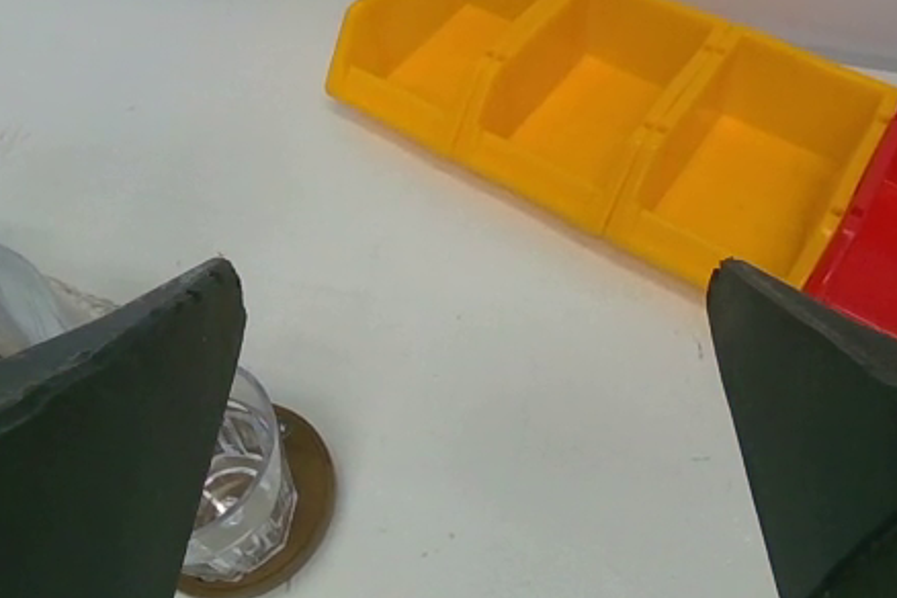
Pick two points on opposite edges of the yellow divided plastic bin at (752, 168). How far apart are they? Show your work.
Actual size ~ 11.9 cm
Opposite edges: (663, 121), (845, 210)
Apparent size = sqrt((845 - 663)**2 + (210 - 121)**2) = 203 px
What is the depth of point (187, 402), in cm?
12.0
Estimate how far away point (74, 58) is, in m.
0.680
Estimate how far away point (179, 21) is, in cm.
70.7
